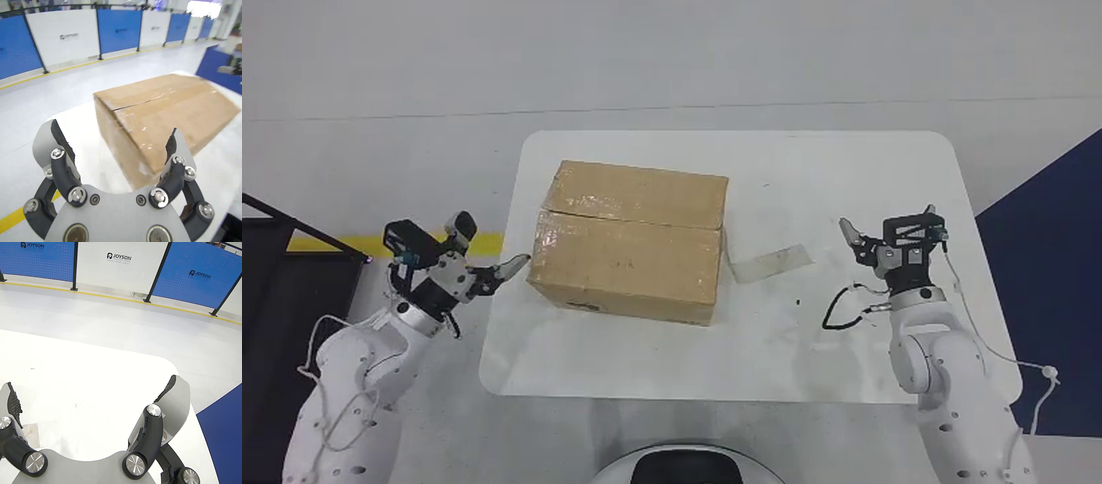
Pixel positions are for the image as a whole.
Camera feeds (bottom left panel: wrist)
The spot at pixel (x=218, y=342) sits 235.5 cm from the camera.
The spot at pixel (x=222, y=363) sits 197.3 cm from the camera.
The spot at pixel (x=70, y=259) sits 220.2 cm from the camera.
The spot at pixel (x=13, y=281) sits 220.1 cm from the camera.
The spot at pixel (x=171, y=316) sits 256.8 cm from the camera.
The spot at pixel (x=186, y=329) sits 236.9 cm from the camera.
